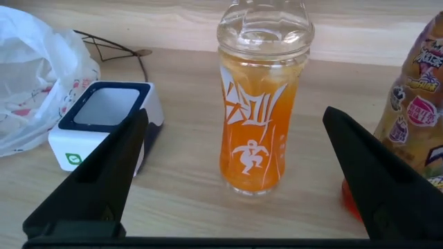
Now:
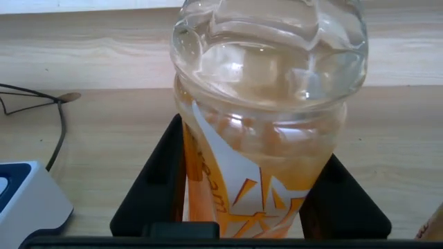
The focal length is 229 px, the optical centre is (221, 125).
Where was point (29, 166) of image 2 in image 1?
[149, 85]
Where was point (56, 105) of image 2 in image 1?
[136, 57]
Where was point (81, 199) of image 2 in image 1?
[166, 116]
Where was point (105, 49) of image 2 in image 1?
[175, 15]
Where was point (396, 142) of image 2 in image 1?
hidden
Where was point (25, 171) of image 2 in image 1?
[147, 87]
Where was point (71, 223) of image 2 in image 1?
[164, 128]
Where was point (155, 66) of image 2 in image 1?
[212, 32]
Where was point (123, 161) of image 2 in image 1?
[191, 98]
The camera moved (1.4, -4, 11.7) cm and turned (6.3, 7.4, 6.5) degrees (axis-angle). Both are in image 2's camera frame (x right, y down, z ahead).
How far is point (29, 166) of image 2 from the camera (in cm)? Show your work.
In image 1: (149, 85)
Lens distortion: small
With the camera's turn undone = (149, 85) rotated by (-6.3, -7.4, -6.5) degrees = (113, 120)
Shift in x = 113 − 29 = 84 px
Pixels from centre = 113 − 221 = -108 px
Depth = (focal length × move right − pixels from centre × move ahead) ÷ shift = (229 × 1.4 − (-108) × 11.7) ÷ 84 = (320.6 − (-1263.6)) ÷ 84 = 1584.2 ÷ 84 = 18.9 cm
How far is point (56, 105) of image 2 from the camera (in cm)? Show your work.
In image 1: (136, 57)
Lens distortion: small
With the camera's turn undone = (136, 57) rotated by (-6.3, -7.4, -6.5) degrees = (97, 92)
Shift in x = 97 − 56 = 41 px
Pixels from centre = 97 − 221 = -124 px
Depth = (focal length × move right − pixels from centre × move ahead) ÷ shift = (229 × 1.4 − (-124) × 11.7) ÷ 41 = (320.6 − (-1450.8)) ÷ 41 = 1771.4 ÷ 41 = 43.2 cm
